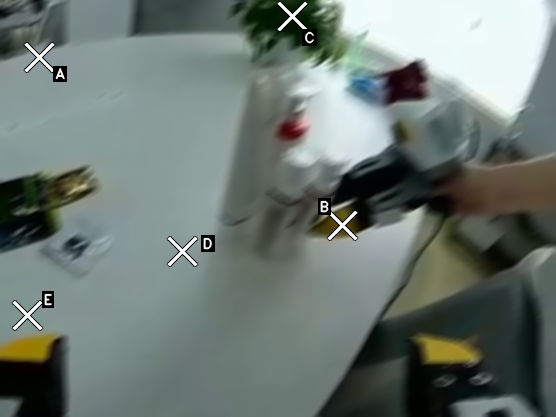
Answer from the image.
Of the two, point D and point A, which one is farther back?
Point A, I'd say.
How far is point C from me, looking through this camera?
It's roughly 80.3 cm from the lens.
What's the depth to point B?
About 30.1 cm.
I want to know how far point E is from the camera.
That's 18.1 cm.
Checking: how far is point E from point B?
~31.5 cm
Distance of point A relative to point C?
It's about 82.7 cm.
